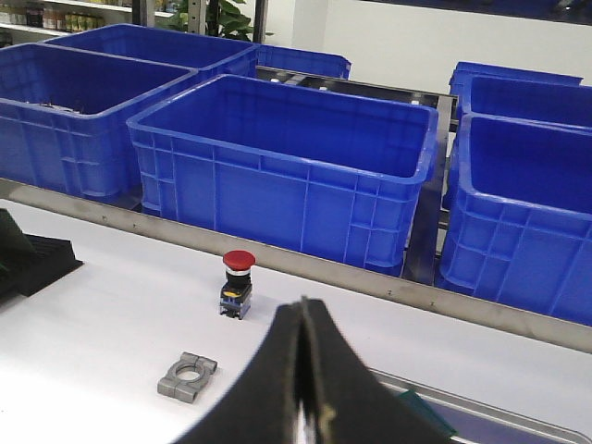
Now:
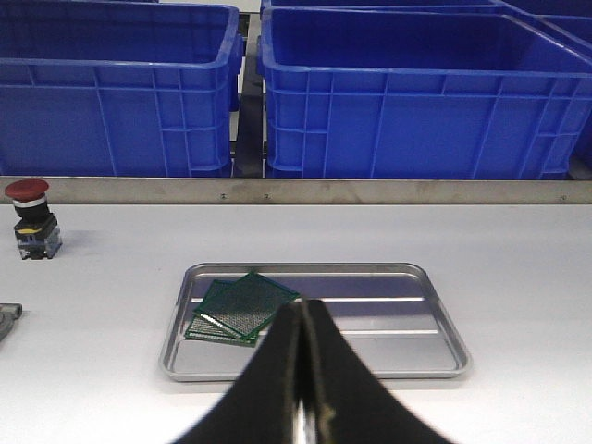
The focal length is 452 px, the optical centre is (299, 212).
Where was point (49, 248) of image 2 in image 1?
[242, 310]
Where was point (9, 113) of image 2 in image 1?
[234, 186]
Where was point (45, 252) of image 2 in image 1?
[238, 313]
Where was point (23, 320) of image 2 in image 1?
[216, 376]
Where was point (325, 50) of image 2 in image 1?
[518, 161]
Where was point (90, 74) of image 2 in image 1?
[305, 169]
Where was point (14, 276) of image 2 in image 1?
[212, 329]
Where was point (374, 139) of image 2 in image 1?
[562, 278]
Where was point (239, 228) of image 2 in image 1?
[401, 333]
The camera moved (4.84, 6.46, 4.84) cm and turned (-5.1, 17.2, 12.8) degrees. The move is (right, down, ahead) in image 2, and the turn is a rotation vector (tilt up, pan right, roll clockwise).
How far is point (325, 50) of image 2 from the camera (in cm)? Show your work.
In image 1: (518, 161)
Lens distortion: small
Corrected for the turn = (518, 161) rotated by (5.1, -17.2, -12.8) degrees = (352, 96)
Disparity in y = 96 − 50 = 46 px
Pixels from centre = 96 − 212 = -116 px
Depth = (focal length × move down − pixels from centre × move ahead) ÷ disparity = (452 × 6.46 − (-116) × 4.84) ÷ 46 = (2919.92 − (-561.44)) ÷ 46 = 3481.36 ÷ 46 = 75.7 cm
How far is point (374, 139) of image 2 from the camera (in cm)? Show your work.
In image 1: (562, 278)
Lens distortion: small
Corrected for the turn = (562, 278) rotated by (5.1, -17.2, -12.8) degrees = (406, 194)
Disparity in y = 194 − 139 = 55 px
Pixels from centre = 194 − 212 = -18 px
Depth = (focal length × move down − pixels from centre × move ahead) ÷ disparity = (452 × 6.46 − (-18) × 4.84) ÷ 55 = (2919.92 − (-87.12)) ÷ 55 = 3007.04 ÷ 55 = 54.7 cm
